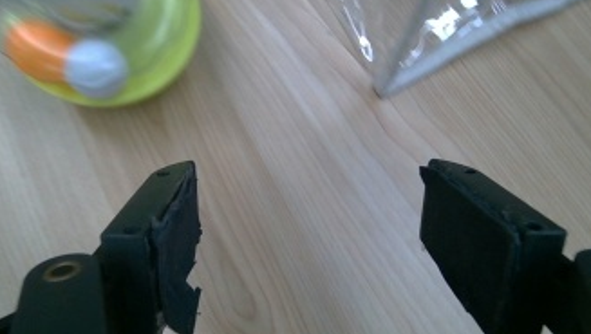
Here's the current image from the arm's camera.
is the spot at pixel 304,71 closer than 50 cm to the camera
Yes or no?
yes
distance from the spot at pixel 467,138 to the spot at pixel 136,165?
About 18.2 cm apart.
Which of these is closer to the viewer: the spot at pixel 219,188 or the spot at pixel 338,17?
That would be the spot at pixel 219,188.
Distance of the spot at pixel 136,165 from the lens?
About 19.4 cm.
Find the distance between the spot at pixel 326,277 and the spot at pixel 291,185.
It comes to 4.8 cm.
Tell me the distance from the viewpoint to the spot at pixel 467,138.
Approximately 22.9 cm.
